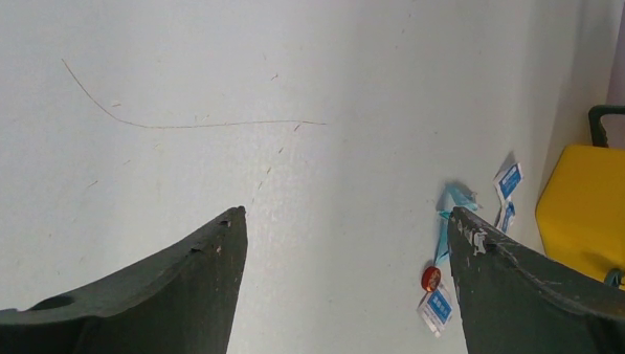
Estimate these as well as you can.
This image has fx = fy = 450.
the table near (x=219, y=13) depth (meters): 0.248
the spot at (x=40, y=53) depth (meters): 0.199
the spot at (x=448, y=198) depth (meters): 0.453
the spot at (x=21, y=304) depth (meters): 0.216
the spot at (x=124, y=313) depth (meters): 0.072
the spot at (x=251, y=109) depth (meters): 0.275
